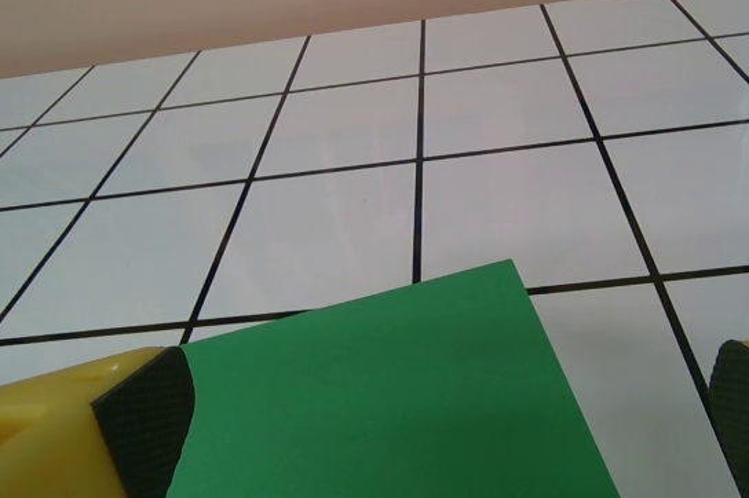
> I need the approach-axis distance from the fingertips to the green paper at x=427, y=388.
About 7.5 cm.
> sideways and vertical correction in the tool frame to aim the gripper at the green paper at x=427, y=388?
Left by 0.7 cm and down by 8.7 cm.
